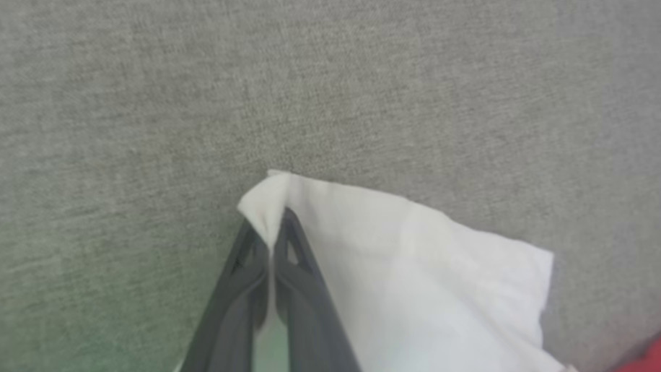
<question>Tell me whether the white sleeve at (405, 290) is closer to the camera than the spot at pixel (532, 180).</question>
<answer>yes</answer>
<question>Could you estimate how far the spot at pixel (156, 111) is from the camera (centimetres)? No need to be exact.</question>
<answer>10 centimetres.</answer>
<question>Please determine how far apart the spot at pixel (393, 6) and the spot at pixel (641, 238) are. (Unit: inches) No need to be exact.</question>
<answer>Around 5 inches.</answer>
